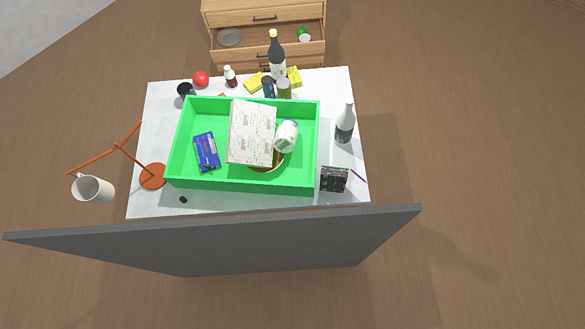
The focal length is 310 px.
Which sits further from the lens, the box near (251, 134) or the sponge near (253, 83)?
Answer: sponge
So how far is the sponge near (253, 83) from the point at (326, 125)? Measure in m. Digits only.
Answer: 0.41
How far from the camera would you say the point at (182, 85) is? Measure in m. Digits only.
Answer: 1.43
How far is the bottle near (230, 78) away from the box near (251, 134)? Measure in m. Digits only.
Answer: 0.36
